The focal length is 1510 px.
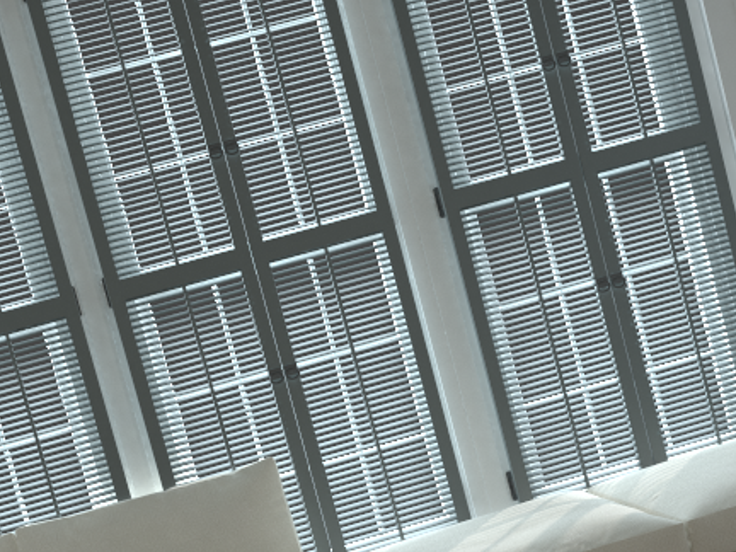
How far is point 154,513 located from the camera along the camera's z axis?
423 cm

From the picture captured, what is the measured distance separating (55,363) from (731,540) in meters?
1.91

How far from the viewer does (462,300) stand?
4.58 m

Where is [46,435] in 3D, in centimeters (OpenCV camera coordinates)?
(-95, 47, 438)

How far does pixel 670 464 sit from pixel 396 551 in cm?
86

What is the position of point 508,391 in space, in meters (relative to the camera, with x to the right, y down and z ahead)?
(0.42, 0.35, 4.55)

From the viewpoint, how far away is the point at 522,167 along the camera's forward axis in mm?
4561

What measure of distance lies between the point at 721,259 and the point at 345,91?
1277 mm

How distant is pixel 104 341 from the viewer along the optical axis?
4.37 meters

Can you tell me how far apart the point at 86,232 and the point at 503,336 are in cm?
127

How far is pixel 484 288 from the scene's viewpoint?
4530 millimetres

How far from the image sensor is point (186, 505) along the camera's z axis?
167 inches

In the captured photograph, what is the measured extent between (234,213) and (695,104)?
1.43 metres

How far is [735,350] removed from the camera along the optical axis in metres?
4.67

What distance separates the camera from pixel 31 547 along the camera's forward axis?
4173mm

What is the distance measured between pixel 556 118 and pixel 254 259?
0.99 meters

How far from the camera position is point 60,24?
4.38 m

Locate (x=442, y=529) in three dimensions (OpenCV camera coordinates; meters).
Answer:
(0.21, 0.73, 4.34)
